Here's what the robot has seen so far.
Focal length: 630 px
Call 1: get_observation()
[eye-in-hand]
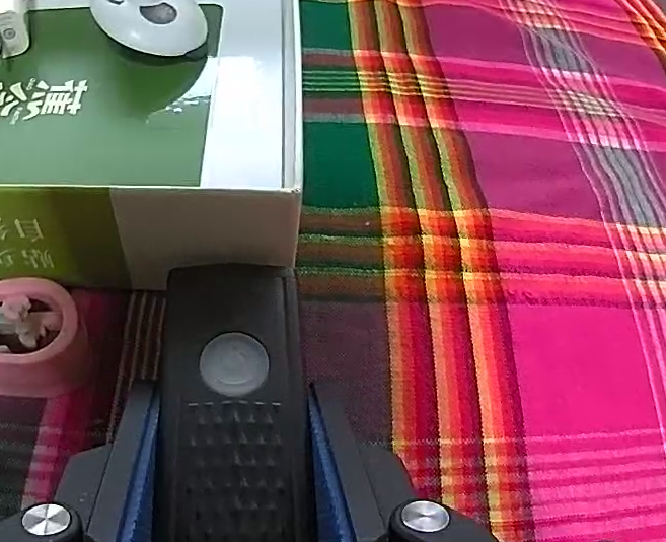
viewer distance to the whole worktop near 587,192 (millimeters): 180
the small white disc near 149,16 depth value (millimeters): 179
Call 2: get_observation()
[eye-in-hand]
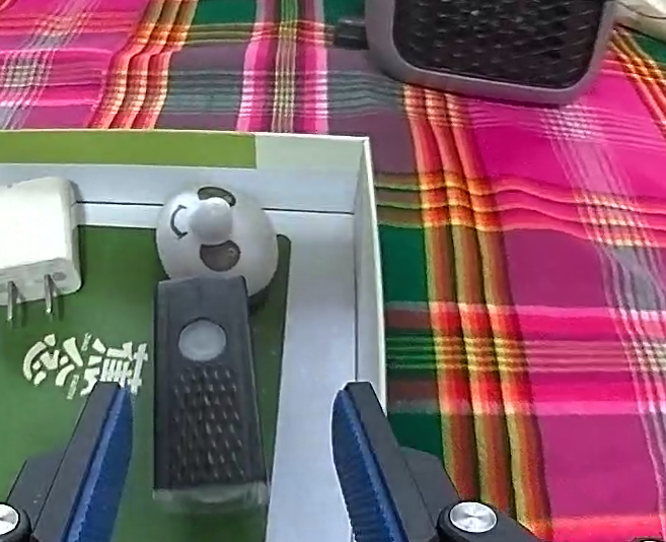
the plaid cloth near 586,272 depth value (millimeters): 219
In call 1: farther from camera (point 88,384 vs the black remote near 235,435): point 88,384
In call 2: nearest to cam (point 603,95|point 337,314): point 337,314
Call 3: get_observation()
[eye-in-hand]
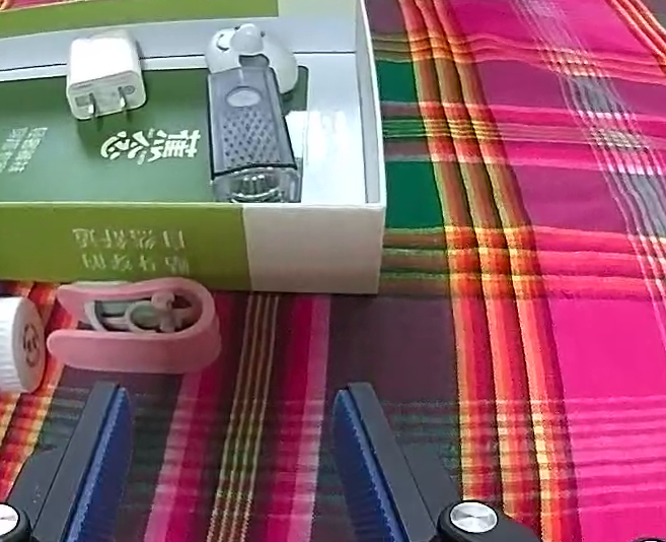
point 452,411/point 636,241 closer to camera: point 452,411
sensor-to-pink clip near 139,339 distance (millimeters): 154
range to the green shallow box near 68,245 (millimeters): 169
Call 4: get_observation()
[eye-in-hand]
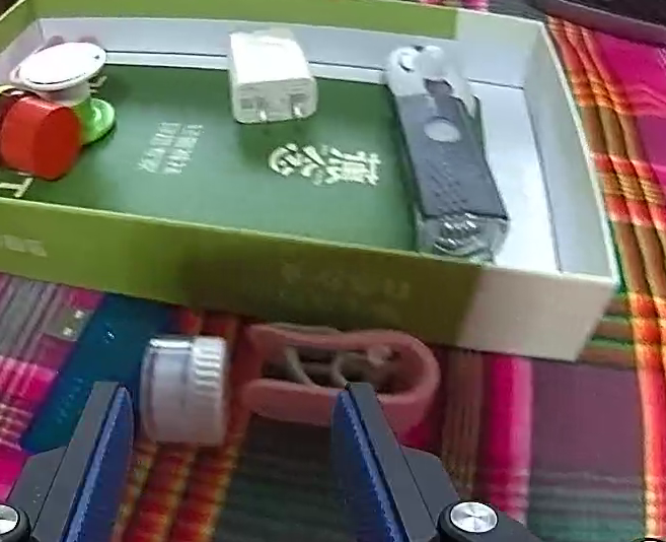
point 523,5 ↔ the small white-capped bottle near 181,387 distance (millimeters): 296
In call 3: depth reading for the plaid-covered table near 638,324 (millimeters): 180
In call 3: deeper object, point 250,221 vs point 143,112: point 143,112
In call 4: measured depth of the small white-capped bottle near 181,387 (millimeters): 137
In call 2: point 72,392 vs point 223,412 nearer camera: point 223,412
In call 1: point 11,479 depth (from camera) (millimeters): 112
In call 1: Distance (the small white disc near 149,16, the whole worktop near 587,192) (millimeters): 147
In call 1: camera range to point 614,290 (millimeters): 158
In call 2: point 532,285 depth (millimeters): 214
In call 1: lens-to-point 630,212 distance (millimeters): 177
